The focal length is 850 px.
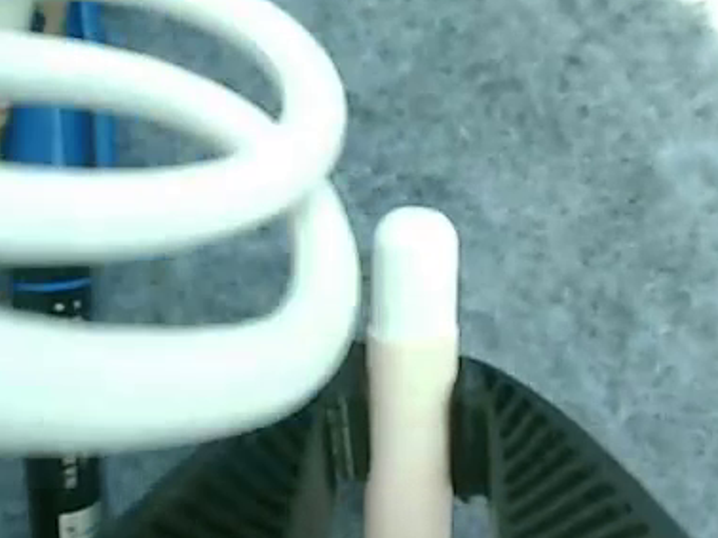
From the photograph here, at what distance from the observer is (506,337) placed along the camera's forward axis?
0.139 metres

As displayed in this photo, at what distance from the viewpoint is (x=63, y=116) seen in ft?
0.415

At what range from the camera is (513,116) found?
0.131 meters

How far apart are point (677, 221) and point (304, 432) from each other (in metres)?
0.068

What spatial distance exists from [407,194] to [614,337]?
4.2 centimetres

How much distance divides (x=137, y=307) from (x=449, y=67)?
0.062 m

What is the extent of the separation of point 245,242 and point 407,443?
4.1cm

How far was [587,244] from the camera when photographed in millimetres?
135

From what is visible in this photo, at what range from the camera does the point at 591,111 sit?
130mm

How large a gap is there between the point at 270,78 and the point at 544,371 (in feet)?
0.211

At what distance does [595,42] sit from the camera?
0.420 ft

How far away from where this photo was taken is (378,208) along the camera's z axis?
0.136 metres

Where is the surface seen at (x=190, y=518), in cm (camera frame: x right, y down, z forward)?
(-1.7, 2.6, 9.4)

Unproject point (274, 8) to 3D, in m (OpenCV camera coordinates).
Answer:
(-0.013, -0.039, 0.129)

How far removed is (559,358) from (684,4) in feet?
0.196

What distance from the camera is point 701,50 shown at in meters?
0.127

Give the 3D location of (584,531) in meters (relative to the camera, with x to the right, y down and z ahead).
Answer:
(0.024, 0.028, 0.091)

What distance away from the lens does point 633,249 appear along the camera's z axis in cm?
13.5
